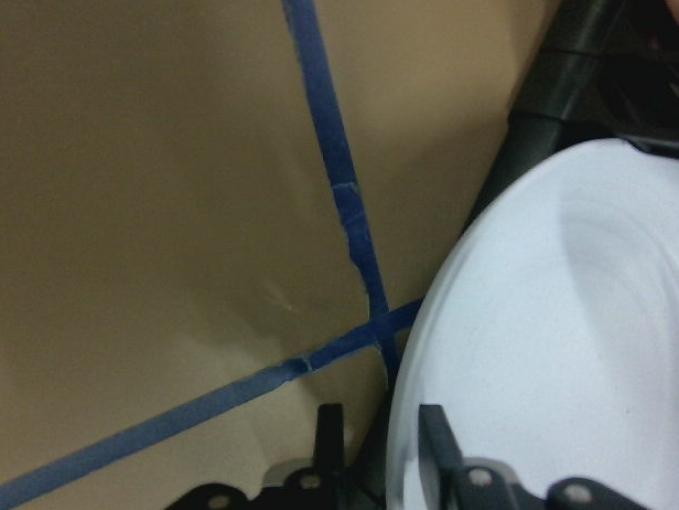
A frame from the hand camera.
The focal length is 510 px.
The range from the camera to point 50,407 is 16 cm.
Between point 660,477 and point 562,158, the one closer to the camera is point 562,158.
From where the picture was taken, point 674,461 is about 22 cm away.
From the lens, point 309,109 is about 17 cm away.
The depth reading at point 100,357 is 16 cm.
